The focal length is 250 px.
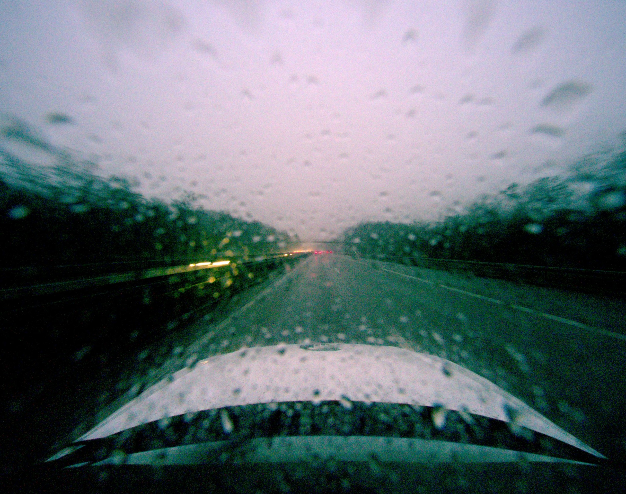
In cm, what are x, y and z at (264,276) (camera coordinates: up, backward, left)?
(-155, -1339, 263)

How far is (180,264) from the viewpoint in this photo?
7.40 m

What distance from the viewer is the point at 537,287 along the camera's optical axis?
9.48 metres

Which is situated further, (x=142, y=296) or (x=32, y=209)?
(x=32, y=209)

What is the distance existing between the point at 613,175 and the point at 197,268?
2079 inches

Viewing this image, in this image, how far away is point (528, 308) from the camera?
6.14 meters

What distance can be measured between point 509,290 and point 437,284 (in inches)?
100

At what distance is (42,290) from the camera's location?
12.7 ft

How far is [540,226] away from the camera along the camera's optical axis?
104 ft

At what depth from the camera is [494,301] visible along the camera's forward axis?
7243 mm

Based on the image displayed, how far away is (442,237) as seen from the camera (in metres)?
56.8

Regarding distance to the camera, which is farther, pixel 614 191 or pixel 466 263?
pixel 614 191

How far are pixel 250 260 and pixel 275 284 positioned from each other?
16.3ft

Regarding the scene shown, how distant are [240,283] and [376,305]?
6029 mm

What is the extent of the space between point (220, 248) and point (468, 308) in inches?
672

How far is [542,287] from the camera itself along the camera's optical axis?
9.57 m

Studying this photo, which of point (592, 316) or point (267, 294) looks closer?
point (592, 316)

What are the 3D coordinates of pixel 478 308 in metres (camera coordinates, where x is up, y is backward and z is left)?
(-1.54, -6.25, -4.19)

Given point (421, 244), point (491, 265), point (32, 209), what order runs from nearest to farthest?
point (491, 265)
point (421, 244)
point (32, 209)

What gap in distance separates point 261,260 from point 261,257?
20cm

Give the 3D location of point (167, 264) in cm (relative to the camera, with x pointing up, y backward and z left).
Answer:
(-46, -660, 382)

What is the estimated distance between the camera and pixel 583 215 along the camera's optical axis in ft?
97.0

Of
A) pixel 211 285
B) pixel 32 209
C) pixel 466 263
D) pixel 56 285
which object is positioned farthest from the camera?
pixel 32 209
